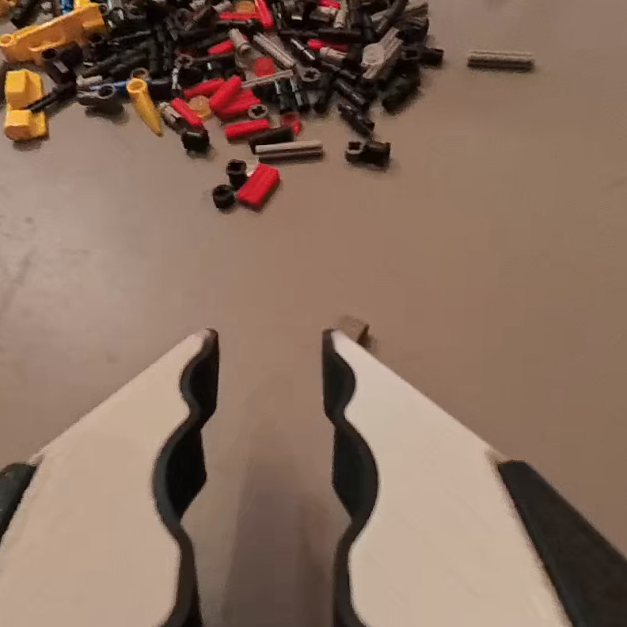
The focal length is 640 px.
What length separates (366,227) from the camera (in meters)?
0.218

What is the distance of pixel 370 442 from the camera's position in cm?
9.9

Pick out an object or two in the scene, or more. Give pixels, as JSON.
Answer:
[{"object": "small dark connector", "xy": [354, 328]}]

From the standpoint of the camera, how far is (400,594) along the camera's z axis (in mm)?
72

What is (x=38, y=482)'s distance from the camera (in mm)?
86

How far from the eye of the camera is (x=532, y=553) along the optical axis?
0.078 meters

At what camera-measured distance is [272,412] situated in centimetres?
18.4

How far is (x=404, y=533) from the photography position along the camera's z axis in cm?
8.1
